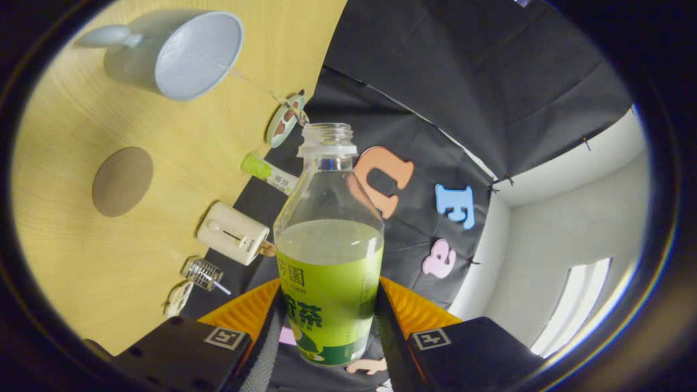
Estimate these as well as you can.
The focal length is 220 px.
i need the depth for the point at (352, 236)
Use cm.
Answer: 10.3 cm.
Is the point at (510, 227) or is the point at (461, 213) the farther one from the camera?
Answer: The point at (510, 227).
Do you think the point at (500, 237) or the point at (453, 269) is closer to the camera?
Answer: The point at (453, 269).
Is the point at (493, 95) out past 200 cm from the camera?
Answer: No.
